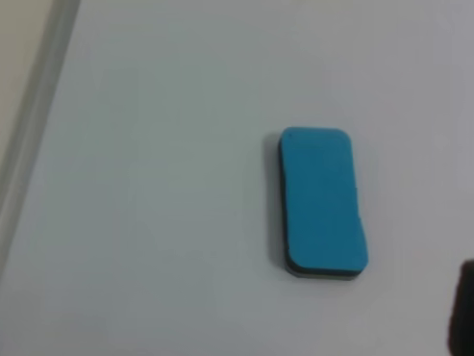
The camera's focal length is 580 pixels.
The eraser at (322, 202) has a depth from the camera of 37.2 cm.
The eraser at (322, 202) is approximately 4.7 cm in width.
